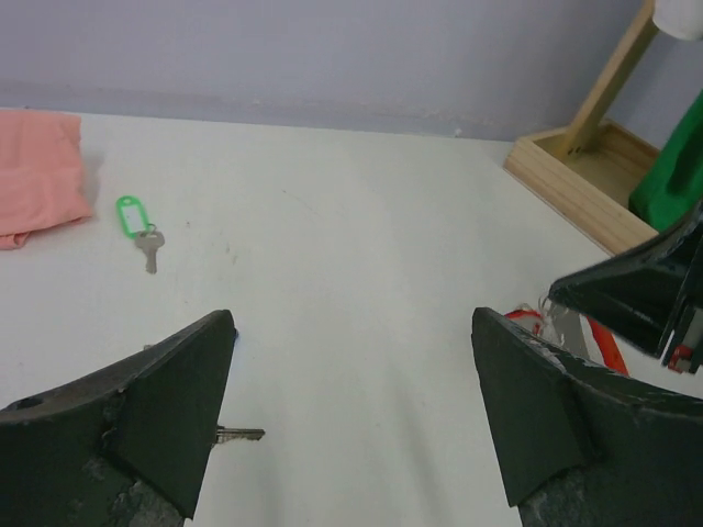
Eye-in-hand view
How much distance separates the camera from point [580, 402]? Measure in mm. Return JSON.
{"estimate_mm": 77}

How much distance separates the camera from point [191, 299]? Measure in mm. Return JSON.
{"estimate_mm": 365}

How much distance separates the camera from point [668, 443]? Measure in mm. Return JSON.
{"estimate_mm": 55}

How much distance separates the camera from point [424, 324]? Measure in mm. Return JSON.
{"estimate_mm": 396}

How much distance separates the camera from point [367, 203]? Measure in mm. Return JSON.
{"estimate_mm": 505}

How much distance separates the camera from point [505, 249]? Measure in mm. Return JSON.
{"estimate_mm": 495}

